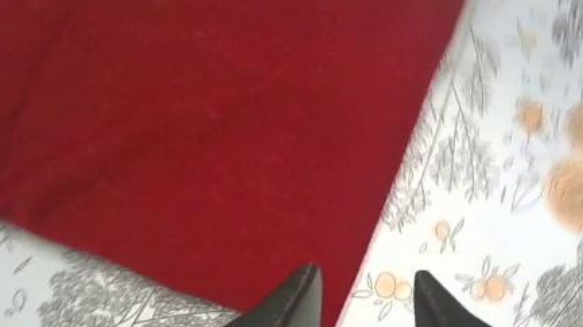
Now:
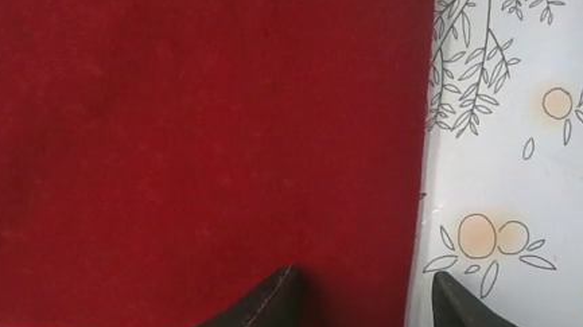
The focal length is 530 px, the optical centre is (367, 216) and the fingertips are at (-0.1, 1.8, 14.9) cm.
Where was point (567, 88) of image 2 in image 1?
[448, 224]
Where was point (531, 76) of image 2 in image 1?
[434, 212]
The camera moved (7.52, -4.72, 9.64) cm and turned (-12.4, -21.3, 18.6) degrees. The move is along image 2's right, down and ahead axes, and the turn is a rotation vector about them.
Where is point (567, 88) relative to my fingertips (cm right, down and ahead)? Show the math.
Match in image 1: (448, 224)
Lens distortion: small
Corrected for the turn = (448, 224) rotated by (12.4, 21.3, -18.6) degrees = (653, 34)
Disparity in x = 653 - 567 = 86 px
Pixels from centre = 653 - 367 = 286 px
Depth = (focal length × move right - pixels from centre × move ahead) / disparity = (530 × 7.52 - 286 × 9.64) / 86 = (3985.6 - 2757.04) / 86 = 1228.56 / 86 = 14.3 cm
Right of the camera = (x - centre x) × depth / focal length = (567 - 367) × 14.3 / 530 = 5.4 cm
Down from the camera = (y - centre y) × depth / focal length = (88 - 216) × 14.3 / 530 = -3.5 cm
From the fingertips = (right, down, depth) - fingertips = (5.4, -3.5, 14.3) - (-0.1, 1.8, 14.9) = (5.5, -5.3, -0.6) cm
Between the fingers? no
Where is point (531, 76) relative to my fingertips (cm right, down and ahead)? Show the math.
Match in image 1: (434, 212)
Lens distortion: small
Corrected for the turn = (434, 212) rotated by (12.4, 21.3, -18.6) degrees = (631, 27)
Disparity in x = 631 - 531 = 100 px
Pixels from centre = 631 - 367 = 264 px
Depth = (focal length × move right - pixels from centre × move ahead) / disparity = (530 × 7.52 - 264 × 9.64) / 100 = (3985.6 - 2544.96) / 100 = 1440.64 / 100 = 14.4 cm
Right of the camera = (x - centre x) × depth / focal length = (531 - 367) × 14.4 / 530 = 4.5 cm
Down from the camera = (y - centre y) × depth / focal length = (76 - 216) × 14.4 / 530 = -3.8 cm
From the fingertips = (right, down, depth) - fingertips = (4.5, -3.8, 14.4) - (-0.1, 1.8, 14.9) = (4.6, -5.6, -0.5) cm
Between the fingers? no
